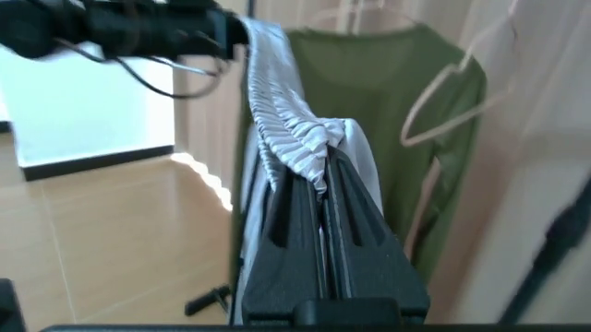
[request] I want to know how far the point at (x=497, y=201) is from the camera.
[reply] The depth is 25.8 inches.
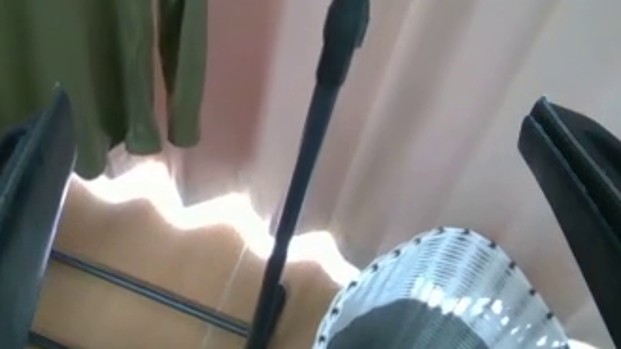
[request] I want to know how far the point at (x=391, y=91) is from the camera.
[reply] The depth is 36.2 inches.
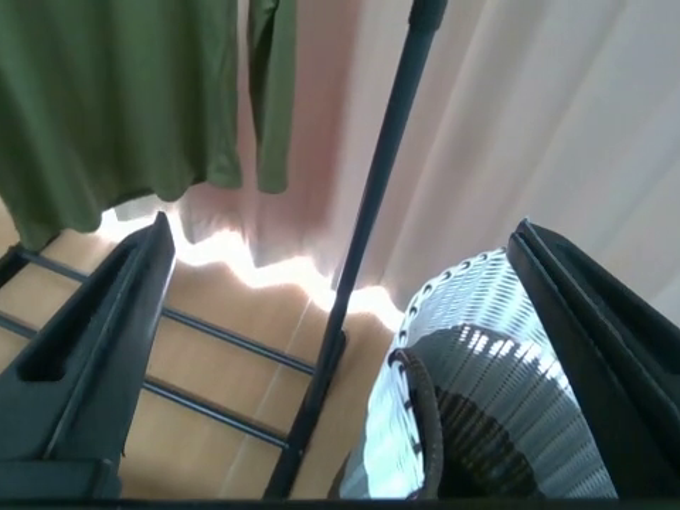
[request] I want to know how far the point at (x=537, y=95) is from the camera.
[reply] The depth is 27.1 inches.
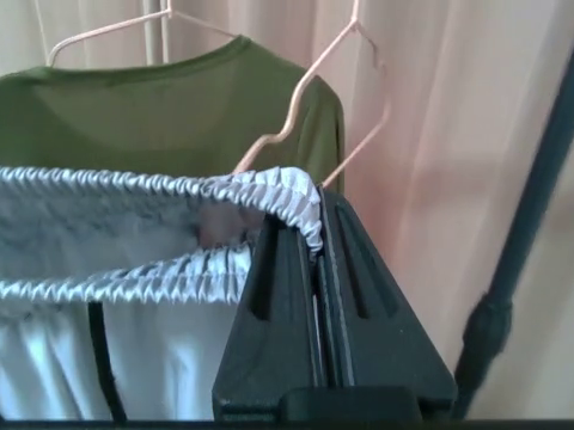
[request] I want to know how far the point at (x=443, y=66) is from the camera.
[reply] The depth is 19.7 inches.
